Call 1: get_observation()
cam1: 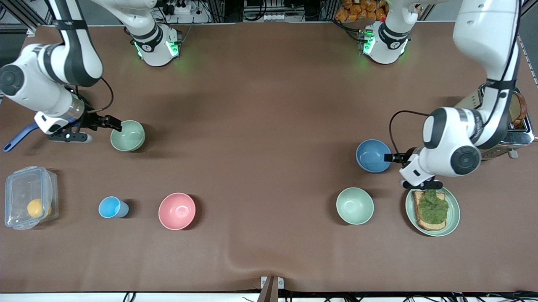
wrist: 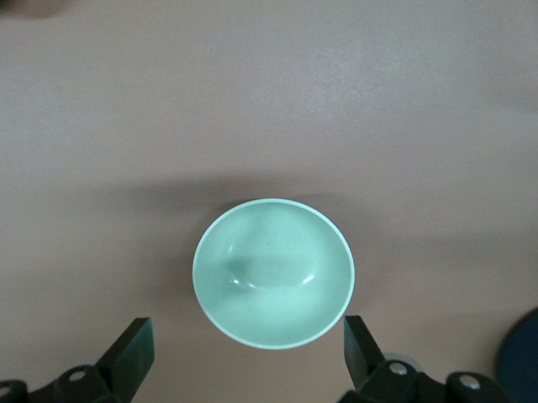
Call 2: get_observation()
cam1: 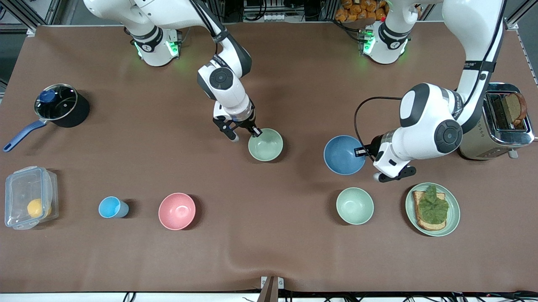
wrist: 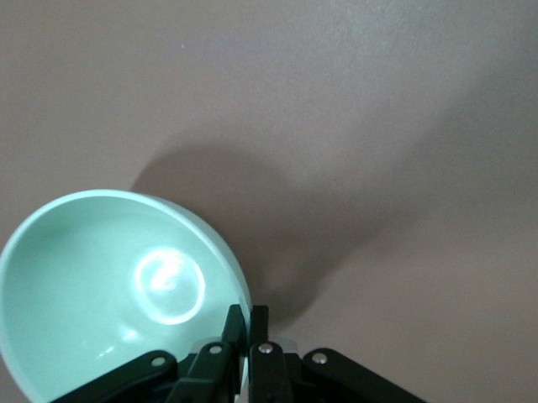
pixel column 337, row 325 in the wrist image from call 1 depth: 13.1 in
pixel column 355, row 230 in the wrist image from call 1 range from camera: 12.2 in
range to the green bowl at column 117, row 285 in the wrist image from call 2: 7.4 in
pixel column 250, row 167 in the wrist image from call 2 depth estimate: 7.5 in
